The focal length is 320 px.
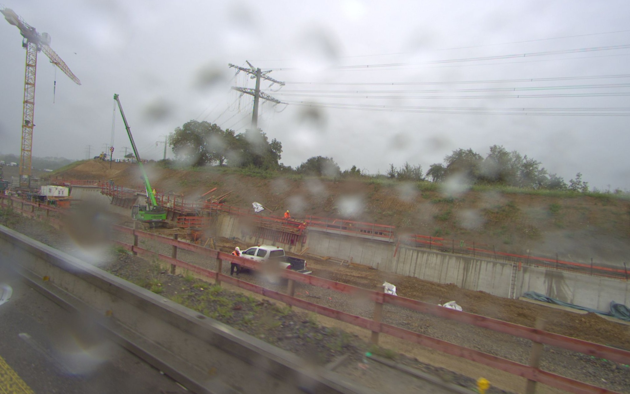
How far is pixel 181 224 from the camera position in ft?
133

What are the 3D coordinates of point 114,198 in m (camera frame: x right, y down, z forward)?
(-40.52, -1.35, 64.83)

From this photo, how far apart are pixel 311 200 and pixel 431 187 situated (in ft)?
48.9

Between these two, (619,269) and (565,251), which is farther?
(565,251)

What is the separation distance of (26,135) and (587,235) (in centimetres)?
9638

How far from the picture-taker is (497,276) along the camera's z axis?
24823 millimetres

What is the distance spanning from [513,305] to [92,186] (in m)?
83.6

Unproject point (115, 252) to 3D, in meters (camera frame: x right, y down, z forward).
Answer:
(-14.20, 3.14, 22.81)

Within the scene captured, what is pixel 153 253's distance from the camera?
23421 millimetres

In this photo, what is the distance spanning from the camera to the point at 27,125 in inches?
2752

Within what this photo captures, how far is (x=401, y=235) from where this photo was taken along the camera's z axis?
97.8ft

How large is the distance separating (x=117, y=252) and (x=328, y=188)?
27.1 meters

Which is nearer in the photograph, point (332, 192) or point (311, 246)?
point (311, 246)

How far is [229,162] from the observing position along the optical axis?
77932 millimetres

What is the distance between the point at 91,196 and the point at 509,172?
3272 inches

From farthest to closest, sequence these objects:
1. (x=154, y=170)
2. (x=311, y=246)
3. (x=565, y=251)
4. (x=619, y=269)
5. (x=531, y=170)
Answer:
(x=154, y=170)
(x=531, y=170)
(x=311, y=246)
(x=565, y=251)
(x=619, y=269)

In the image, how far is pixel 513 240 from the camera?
89.9ft

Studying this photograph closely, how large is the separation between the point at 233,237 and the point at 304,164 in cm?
4137

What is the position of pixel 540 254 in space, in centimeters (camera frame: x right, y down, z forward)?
(1751, 364, 2530)

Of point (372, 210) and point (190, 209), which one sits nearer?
point (372, 210)

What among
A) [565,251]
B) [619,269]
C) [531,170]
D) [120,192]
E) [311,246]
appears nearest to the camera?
[619,269]

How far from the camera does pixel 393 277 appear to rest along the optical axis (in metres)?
23.4

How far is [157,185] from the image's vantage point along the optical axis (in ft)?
213
